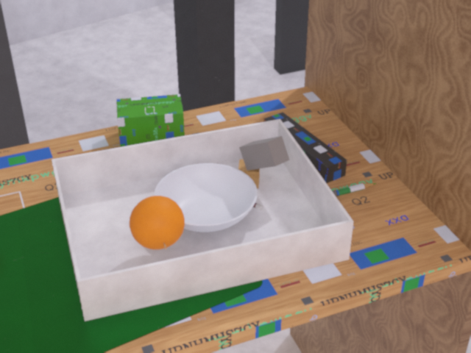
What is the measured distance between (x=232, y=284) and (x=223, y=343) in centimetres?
9.5

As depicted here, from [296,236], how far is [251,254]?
0.228 feet

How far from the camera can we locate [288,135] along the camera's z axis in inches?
49.14

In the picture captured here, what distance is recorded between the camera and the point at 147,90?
10.256ft

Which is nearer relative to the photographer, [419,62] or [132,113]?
[419,62]

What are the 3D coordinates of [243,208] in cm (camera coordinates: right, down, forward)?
(1.4, 5.2, 117.3)

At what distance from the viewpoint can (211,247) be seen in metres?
1.122

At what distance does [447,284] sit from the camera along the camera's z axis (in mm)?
1204

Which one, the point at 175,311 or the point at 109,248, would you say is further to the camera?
the point at 109,248

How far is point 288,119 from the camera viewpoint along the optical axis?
136.7cm

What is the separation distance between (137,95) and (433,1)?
214.5cm

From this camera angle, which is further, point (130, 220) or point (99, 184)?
point (99, 184)

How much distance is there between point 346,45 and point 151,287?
2.003 feet

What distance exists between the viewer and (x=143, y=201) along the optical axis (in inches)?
41.58

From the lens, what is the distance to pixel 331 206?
111.9cm

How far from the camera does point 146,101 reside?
135.1 centimetres

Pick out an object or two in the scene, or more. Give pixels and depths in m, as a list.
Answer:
- block (264,153): 1.173 m
- bowl (210,195): 1.221 m

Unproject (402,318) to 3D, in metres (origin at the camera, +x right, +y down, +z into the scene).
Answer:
(0.317, 0.268, 1.375)
